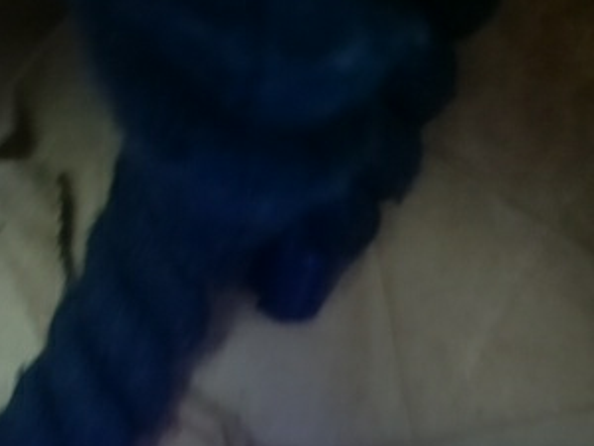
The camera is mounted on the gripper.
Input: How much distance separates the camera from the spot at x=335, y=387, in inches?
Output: 3.6 inches
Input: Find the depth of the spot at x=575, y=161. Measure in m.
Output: 0.101 meters
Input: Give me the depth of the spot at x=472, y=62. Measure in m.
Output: 0.099 meters
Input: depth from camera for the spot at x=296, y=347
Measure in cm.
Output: 9.2 centimeters
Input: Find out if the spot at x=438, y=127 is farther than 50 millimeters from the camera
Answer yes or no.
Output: yes
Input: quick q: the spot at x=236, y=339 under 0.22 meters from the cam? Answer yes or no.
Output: yes
